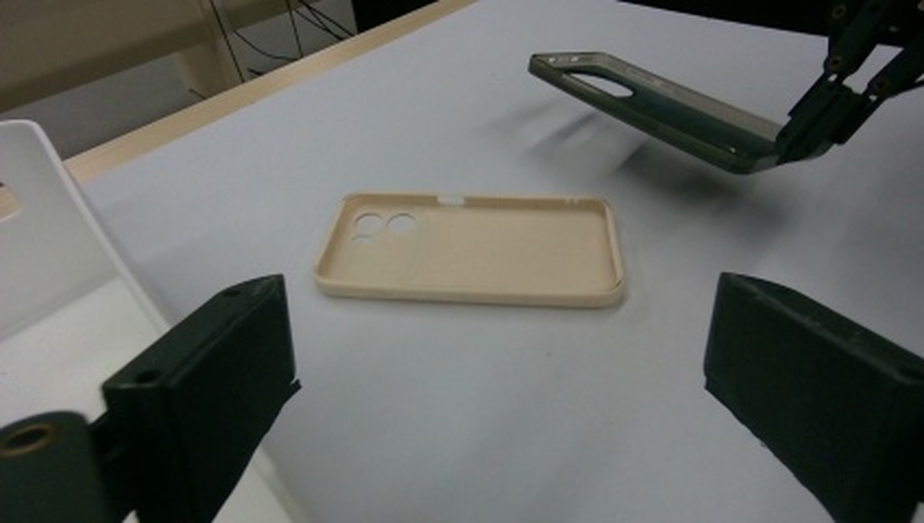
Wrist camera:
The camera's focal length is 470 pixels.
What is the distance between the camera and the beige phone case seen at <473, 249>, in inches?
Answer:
11.0 in
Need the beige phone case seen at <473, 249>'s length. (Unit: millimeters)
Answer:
170 mm
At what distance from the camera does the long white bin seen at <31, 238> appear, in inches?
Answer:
9.5 in
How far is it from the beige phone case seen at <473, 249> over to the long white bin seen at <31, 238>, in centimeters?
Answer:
23.1 cm
